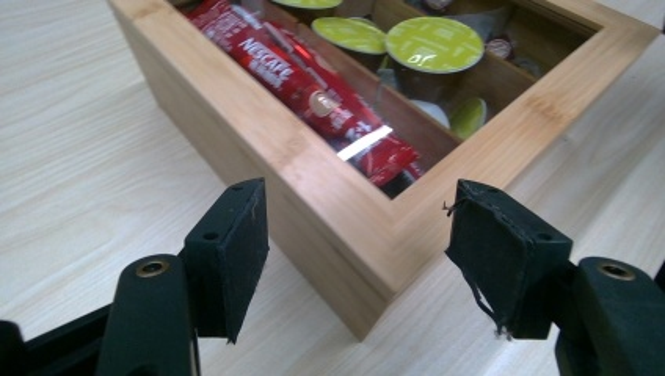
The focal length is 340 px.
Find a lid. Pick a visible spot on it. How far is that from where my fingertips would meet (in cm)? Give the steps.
Where the fingertips would meet: pixel (361, 210), depth ≈ 11.4 cm
Lid: pixel (433, 43), depth ≈ 18.7 cm
Forward = object depth - fingertip depth = 18.7 - 11.4 = 7.3 cm
Right of the fingertips ≈ 4.6 cm
Down from the fingertips ≈ -8.8 cm
Total distance = sqrt(forward^2 + right^2 + down^2) = sqrt(7.3^2 + 4.6^2 + (-8.8)^2) = 12.3 cm
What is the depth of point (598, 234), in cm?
21.8
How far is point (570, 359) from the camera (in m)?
0.06
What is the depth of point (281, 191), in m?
0.14
